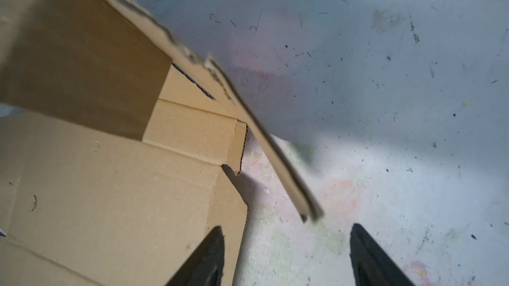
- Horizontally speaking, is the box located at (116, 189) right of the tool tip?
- no
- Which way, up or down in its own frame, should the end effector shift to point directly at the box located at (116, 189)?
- down
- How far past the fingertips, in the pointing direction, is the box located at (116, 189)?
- ~0.119 m
